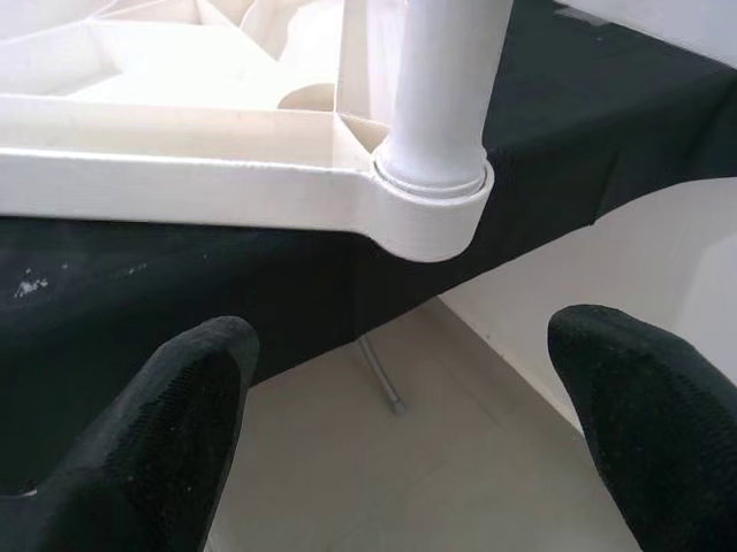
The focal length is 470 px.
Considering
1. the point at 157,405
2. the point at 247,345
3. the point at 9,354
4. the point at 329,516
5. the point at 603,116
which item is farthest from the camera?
the point at 329,516

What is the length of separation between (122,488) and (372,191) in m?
0.182

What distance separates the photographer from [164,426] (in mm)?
64

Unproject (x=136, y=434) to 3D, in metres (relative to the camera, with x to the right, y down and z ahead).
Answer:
(-0.031, 0.021, 0.062)

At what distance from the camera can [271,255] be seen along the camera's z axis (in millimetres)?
232

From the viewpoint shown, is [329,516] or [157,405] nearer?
[157,405]

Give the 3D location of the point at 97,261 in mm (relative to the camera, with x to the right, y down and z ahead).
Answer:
(-128, -7, 216)

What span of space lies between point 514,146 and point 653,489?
263 mm

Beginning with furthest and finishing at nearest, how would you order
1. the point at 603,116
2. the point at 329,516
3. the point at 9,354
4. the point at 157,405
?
the point at 329,516
the point at 603,116
the point at 9,354
the point at 157,405

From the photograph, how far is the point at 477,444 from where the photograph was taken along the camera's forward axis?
0.869 metres

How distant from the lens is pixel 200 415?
7.2cm

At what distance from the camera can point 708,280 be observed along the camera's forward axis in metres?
0.598

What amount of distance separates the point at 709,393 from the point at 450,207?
0.161m

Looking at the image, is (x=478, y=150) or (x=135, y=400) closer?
(x=135, y=400)

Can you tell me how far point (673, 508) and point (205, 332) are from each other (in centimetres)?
7.9

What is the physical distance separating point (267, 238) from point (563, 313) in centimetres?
16.4

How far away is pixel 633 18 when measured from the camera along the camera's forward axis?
54.7 cm

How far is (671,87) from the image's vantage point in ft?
1.394

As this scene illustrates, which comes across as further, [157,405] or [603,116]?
[603,116]

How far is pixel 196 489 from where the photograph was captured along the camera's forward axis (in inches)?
2.76

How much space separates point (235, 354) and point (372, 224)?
157 millimetres

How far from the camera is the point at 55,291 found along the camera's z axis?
0.204 metres

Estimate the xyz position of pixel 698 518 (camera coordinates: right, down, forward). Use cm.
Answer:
(4.3, 3.2, 6.3)
